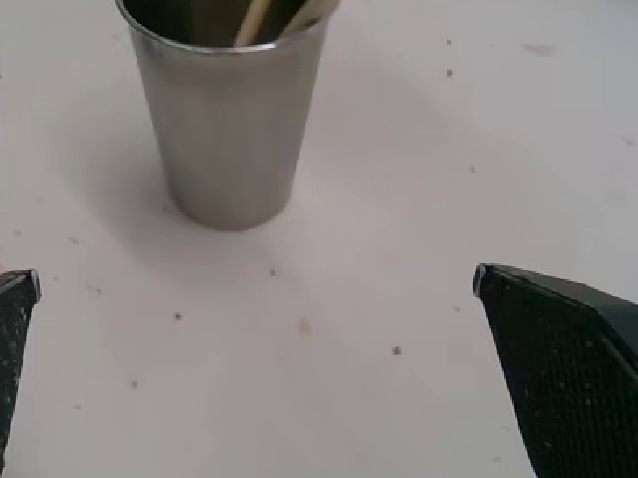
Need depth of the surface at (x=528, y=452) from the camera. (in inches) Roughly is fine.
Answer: Estimated at 4 inches.
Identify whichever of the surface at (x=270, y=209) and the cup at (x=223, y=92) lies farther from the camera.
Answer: The surface at (x=270, y=209) is further.
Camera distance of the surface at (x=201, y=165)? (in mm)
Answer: Roughly 213 millimeters.
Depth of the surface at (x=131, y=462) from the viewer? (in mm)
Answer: The depth is 179 millimeters.
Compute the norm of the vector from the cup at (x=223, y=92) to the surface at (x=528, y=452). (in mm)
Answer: I get 132 millimeters.
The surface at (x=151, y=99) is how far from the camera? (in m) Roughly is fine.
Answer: 0.20 meters from the camera.
